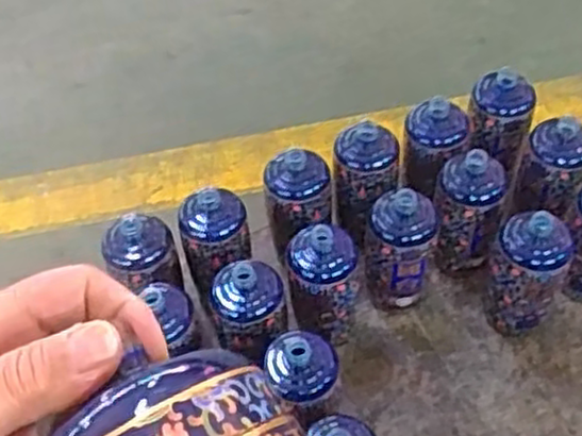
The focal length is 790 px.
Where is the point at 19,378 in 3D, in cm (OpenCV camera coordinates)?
(-8.3, 4.9, 24.0)

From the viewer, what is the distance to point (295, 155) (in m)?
0.958

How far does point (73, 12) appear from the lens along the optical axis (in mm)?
1606

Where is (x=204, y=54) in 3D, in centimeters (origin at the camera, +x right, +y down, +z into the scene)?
(-16.1, -30.4, 147.5)

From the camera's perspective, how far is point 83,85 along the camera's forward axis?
4.745 ft

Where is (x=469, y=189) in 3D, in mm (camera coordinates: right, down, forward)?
(212, -33, 943)

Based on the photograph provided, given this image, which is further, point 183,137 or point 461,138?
point 183,137

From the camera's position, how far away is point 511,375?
3.129 feet

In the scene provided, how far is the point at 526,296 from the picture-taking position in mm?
909

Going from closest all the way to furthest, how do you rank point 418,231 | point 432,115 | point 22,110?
point 418,231 → point 432,115 → point 22,110

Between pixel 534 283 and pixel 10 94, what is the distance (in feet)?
3.299

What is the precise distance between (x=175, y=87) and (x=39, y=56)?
292 mm

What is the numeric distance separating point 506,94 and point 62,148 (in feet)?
2.624

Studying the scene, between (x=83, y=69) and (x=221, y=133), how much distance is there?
283mm

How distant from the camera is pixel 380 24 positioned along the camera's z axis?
1547 mm

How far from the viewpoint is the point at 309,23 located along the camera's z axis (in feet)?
5.036

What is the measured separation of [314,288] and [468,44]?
84.6 centimetres

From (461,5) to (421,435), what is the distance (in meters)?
0.964

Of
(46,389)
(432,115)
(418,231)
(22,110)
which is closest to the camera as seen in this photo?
(46,389)

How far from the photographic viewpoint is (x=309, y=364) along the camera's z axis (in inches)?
30.90

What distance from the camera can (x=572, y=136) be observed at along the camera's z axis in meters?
0.971

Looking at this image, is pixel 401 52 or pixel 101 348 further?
pixel 401 52

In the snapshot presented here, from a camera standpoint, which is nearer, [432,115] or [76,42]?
[432,115]
